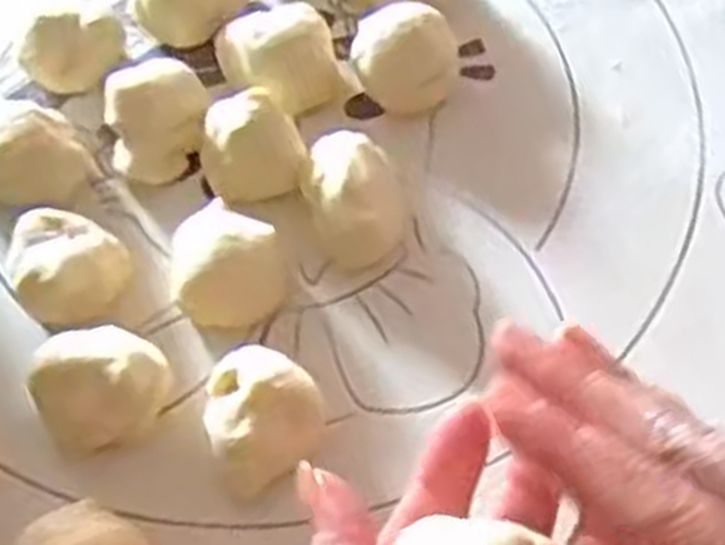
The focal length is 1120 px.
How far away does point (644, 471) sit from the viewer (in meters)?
0.24

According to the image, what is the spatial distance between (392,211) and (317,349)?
6.2 centimetres

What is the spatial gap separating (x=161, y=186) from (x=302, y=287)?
75 mm

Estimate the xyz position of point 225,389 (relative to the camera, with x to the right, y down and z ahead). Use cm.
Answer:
(-4.6, 4.0, 38.0)

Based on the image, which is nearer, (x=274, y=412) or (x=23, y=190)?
(x=274, y=412)

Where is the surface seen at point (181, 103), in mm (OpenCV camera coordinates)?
(-72, -68, 455)

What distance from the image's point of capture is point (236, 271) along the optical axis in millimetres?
400

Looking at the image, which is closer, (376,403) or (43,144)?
(376,403)

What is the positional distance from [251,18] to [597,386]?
0.837 feet

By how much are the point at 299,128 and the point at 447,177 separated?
0.208 feet

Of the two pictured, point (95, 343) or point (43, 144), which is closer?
point (95, 343)

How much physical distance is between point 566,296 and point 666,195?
0.201 ft

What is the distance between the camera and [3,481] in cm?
39.6

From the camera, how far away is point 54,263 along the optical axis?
0.40 m

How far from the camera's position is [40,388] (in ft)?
1.24

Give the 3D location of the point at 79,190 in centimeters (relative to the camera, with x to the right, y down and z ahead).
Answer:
(-11.2, -3.2, 45.0)

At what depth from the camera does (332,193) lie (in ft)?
1.36

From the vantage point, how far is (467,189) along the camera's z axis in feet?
1.45

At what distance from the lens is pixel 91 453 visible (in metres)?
0.39

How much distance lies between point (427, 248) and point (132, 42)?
165mm

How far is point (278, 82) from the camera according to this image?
17.87 inches
